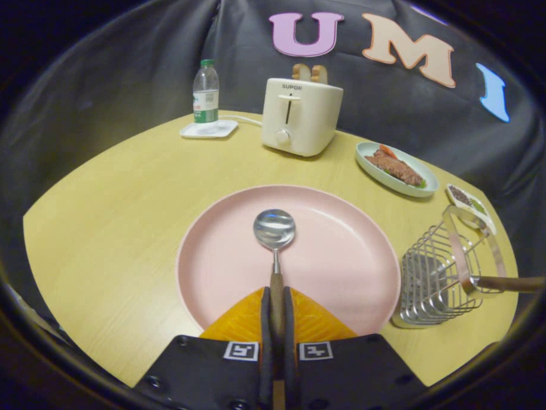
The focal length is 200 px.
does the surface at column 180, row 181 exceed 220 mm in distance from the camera Yes.
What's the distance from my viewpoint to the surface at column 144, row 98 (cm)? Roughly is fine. About 55 cm.
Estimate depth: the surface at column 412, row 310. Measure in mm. About 119 mm.
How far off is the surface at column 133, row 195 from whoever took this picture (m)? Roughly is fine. About 0.27 m.
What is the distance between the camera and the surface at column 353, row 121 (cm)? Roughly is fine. About 58 cm.
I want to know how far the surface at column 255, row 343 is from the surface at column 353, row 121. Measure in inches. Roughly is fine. About 28 in.
